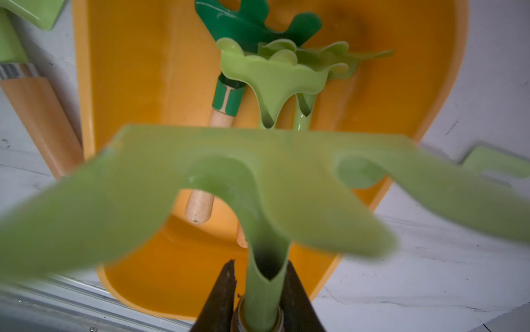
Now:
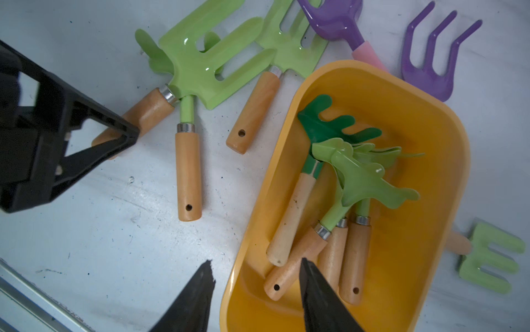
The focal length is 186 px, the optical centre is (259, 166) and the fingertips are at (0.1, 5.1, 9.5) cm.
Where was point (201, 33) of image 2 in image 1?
out of view
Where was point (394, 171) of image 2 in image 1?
[356, 79]
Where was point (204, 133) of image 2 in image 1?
[56, 69]
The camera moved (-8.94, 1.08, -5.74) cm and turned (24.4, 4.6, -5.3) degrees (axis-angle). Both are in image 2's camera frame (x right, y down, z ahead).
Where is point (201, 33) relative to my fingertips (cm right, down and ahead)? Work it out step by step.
Match in image 1: out of view, so can't triangulate
Depth: about 17.6 cm
Right of the camera: about -5.5 cm
Down from the camera: about -11.8 cm
Offset = (right, down, depth) - fingertips = (-5.5, -11.8, 17.6) - (0.1, 5.1, 9.5) = (-5.6, -16.9, 8.1) cm
Between the fingers? no
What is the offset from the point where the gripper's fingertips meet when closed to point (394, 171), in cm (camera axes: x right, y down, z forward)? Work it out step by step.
Match in image 1: (356, 79)
Lens distortion: small
With the camera's turn undone = (356, 79) rotated by (-24.4, -4.6, 5.3) degrees = (334, 173)
Parallax in x = 334 - 394 = -60 px
Pixels from centre = 334 - 259 = 75 px
Depth = (focal length * move right - pixels from centre * move ahead) / parallax = (186 * (-8.94) - 75 * (-5.74)) / (-60) = (-1662.84 - (-430.5)) / (-60) = -1232.34 / (-60) = 20.5 cm
Right of the camera = (x - centre x) * depth / focal length = (394 - 259) * 20.5 / 186 = 14.9 cm
Down from the camera = (y - centre y) * depth / focal length = (171 - 166) * 20.5 / 186 = 0.6 cm
Offset = (right, down, depth) - fingertips = (14.9, 0.6, 20.5) - (0.1, 5.1, 9.5) = (14.8, -4.5, 11.0) cm
Between the fingers? no
